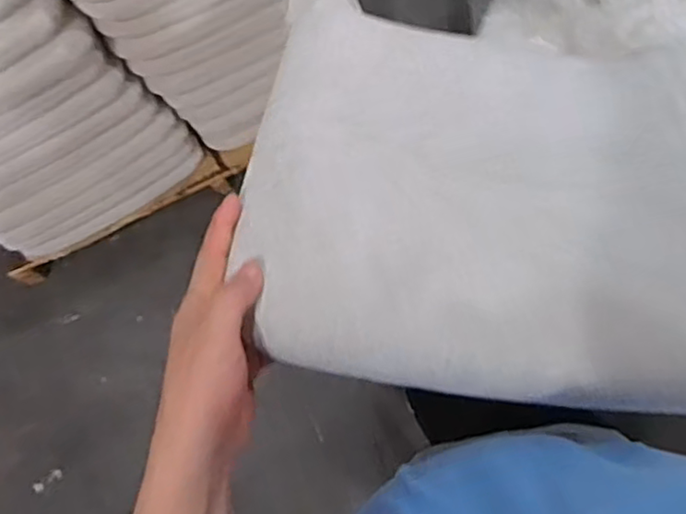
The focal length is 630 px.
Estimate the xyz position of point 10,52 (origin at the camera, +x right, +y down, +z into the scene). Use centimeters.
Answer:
(-48.6, -30.4, 94.3)

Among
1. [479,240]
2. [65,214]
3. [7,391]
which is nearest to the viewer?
[479,240]

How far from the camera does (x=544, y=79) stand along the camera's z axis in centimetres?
63.0

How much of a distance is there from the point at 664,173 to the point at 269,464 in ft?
3.632

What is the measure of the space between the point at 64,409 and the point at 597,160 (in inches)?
55.34

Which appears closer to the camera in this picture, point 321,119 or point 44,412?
point 321,119

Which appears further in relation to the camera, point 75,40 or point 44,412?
point 44,412

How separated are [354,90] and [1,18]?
600 millimetres

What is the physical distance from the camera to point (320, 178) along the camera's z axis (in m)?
0.495

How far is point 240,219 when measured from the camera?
47.2cm

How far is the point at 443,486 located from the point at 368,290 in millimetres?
130

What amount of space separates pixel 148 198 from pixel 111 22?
0.545 metres

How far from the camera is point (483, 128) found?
0.567 metres

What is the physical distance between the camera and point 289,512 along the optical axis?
1409 millimetres

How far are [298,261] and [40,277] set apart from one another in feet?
4.323

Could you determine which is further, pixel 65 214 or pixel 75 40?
pixel 65 214

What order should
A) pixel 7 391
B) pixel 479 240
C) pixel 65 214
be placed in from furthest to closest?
pixel 7 391
pixel 65 214
pixel 479 240

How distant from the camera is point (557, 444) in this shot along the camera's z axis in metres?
0.433

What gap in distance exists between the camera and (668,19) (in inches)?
46.01

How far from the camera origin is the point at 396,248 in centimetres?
46.3

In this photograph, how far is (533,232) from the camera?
494mm

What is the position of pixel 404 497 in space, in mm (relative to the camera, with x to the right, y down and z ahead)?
(39, 146, 412)

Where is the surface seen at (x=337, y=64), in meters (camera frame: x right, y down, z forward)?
(-0.004, -0.186, 0.595)
